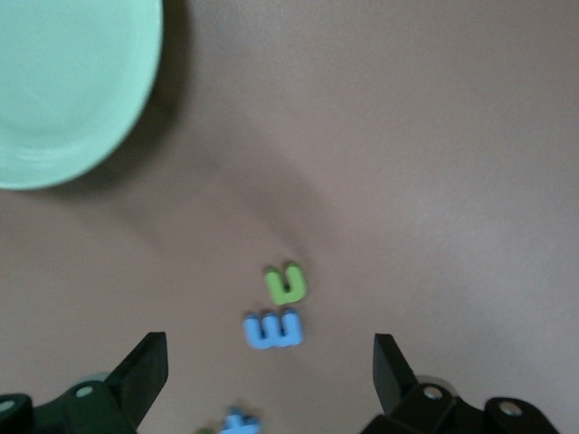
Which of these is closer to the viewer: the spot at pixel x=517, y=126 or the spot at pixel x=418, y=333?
the spot at pixel x=517, y=126

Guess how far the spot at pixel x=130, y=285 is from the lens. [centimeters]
24.8 cm

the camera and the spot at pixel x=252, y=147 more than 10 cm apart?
yes

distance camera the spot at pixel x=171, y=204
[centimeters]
23.1 cm

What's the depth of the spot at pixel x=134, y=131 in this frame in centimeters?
22.1 cm

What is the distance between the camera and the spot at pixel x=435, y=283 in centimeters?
22.9 cm

